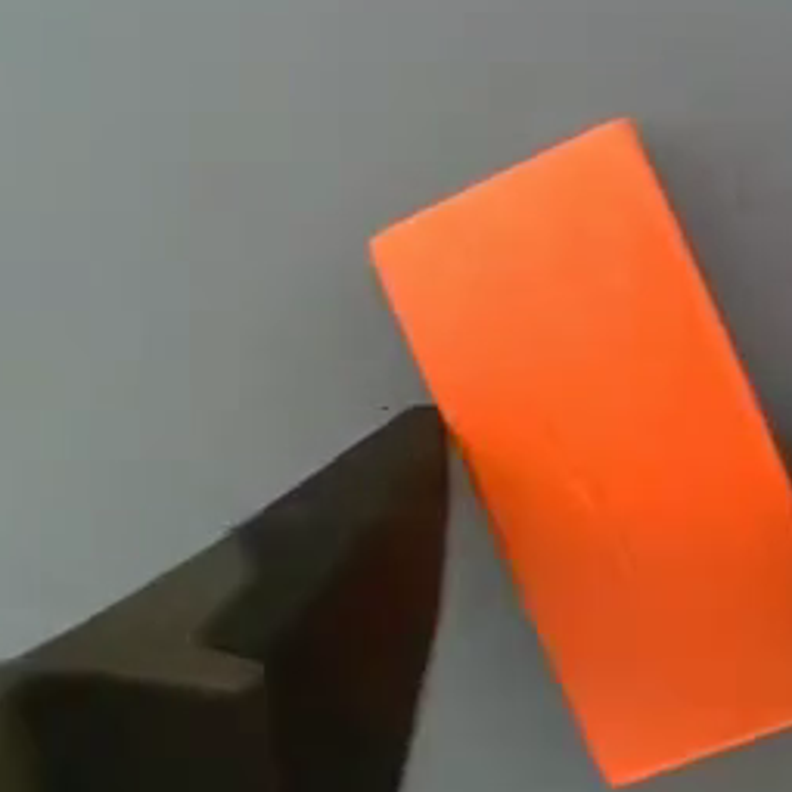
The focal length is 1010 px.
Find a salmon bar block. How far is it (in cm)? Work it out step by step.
Location: (560, 324)
Opposite edges: (496, 179), (747, 740)
Span in the image = √((747 − 496)² + (740 − 179)²) = 615 px
Real span ≈ 5.7 cm
Depth = focal length × real span / span in the image = 1010 × 5.7 / 615 = 9.4 cm
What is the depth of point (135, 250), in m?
0.113
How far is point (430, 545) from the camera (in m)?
0.095
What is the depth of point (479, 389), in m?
0.095
